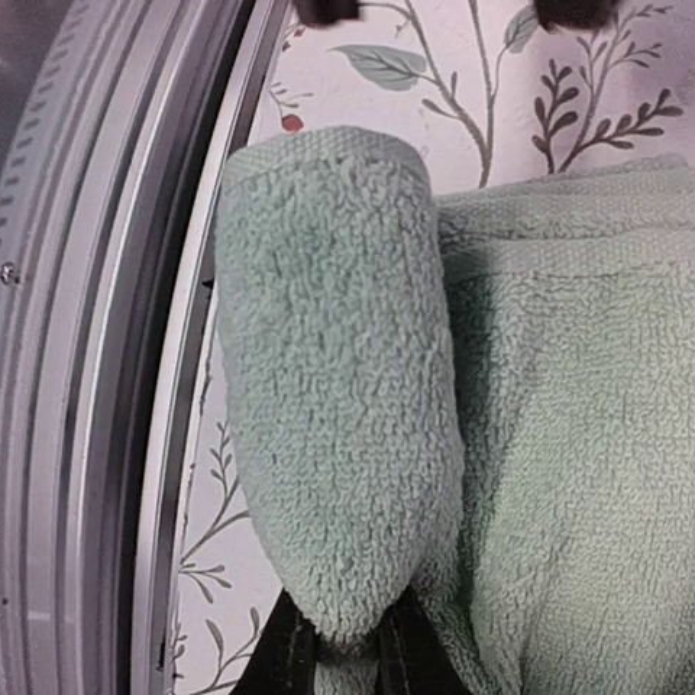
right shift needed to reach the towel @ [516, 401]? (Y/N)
Y

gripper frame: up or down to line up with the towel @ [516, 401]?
up

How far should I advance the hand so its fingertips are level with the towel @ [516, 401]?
12 mm

